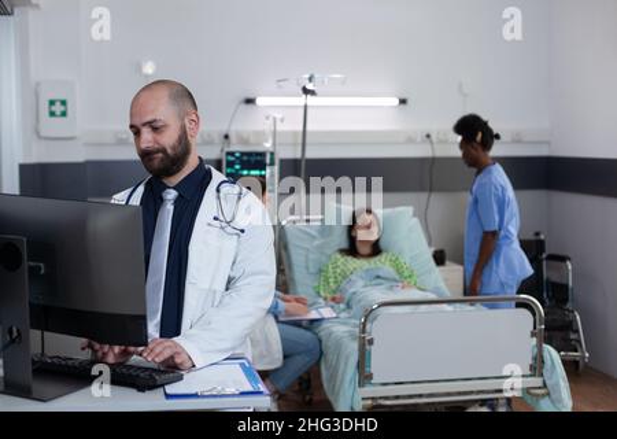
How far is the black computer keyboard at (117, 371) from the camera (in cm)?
210.2
